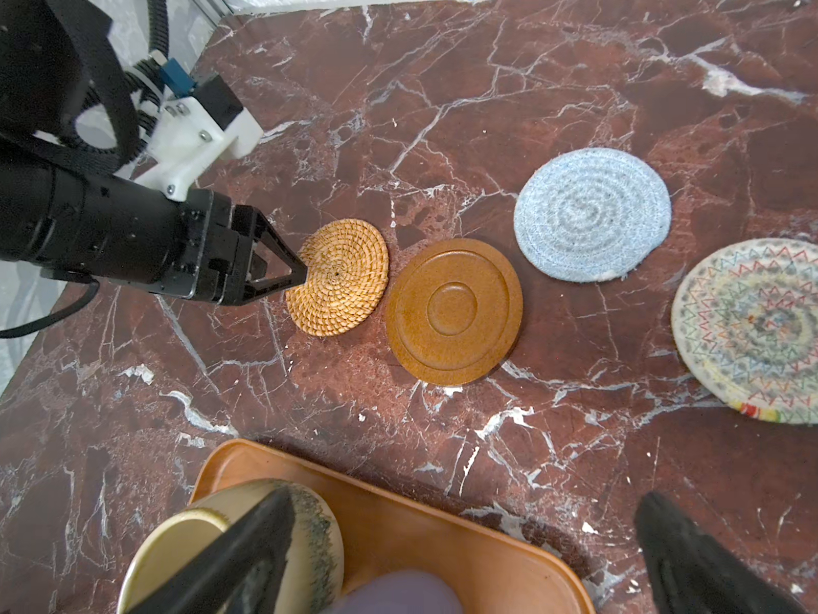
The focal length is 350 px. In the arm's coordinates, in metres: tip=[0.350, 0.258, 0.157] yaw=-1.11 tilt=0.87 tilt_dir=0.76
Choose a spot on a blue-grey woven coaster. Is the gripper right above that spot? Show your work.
Blue-grey woven coaster: at (593, 203)
Spot straight below the gripper: (529, 470)
Offset right in the image ≈ 0.061 m
Offset up in the image ≈ 0.173 m
Image right, in the arm's axes = (cos(yaw), sin(yaw)) = (cos(-1.11), sin(-1.11)) = (0.445, -0.896)
Image up, in the arm's axes = (-sin(yaw), cos(yaw)) = (0.896, 0.445)
Move = offset right × image right + offset up × image up = 0.061 × (0.445, -0.896) + 0.173 × (0.896, 0.445) = (0.182, 0.022) m
Goal = tip + move = (0.350, 0.258) + (0.182, 0.022) = (0.532, 0.280) m
Distance to move = √(0.182² + 0.022²) = 0.183 m
Lined up (within 0.02 m)? 0.183 ≥ 0.02, so no
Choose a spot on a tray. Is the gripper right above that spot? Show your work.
Tray: at (501, 574)
Spot straight below the gripper: (529, 470)
Offset right in the image ≈ -0.020 m
Offset up in the image ≈ -0.054 m
Image right, in the arm's axes = (cos(yaw), sin(yaw)) = (cos(-1.11), sin(-1.11)) = (0.445, -0.896)
Image up, in the arm's axes = (-sin(yaw), cos(yaw)) = (0.896, 0.445)
Move = offset right × image right + offset up × image up = -0.020 × (0.445, -0.896) + (-0.054) × (0.896, 0.445) = (-0.057, -0.006) m
Goal = tip + move = (0.350, 0.258) + (-0.057, -0.006) = (0.293, 0.252) m
Distance to move = √((-0.057)² + (-0.006)²) = 0.057 m
Lined up (within 0.02 m)? 0.057 ≥ 0.02, so no
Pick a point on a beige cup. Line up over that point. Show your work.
Beige cup: at (181, 538)
Spot straight below the gripper: (529, 470)
Offset right in the image ≈ -0.180 m
Offset up in the image ≈ -0.030 m
Image right, in the arm's axes = (cos(yaw), sin(yaw)) = (cos(-1.11), sin(-1.11)) = (0.445, -0.896)
Image up, in the arm's axes = (-sin(yaw), cos(yaw)) = (0.896, 0.445)
Move = offset right × image right + offset up × image up = -0.180 × (0.445, -0.896) + (-0.030) × (0.896, 0.445) = (-0.107, 0.148) m
Goal = tip + move = (0.350, 0.258) + (-0.107, 0.148) = (0.243, 0.406) m
Distance to move = √((-0.107)² + 0.148²) = 0.183 m
Lined up before the move (within 0.02 m)? 0.183 ≥ 0.02, so no
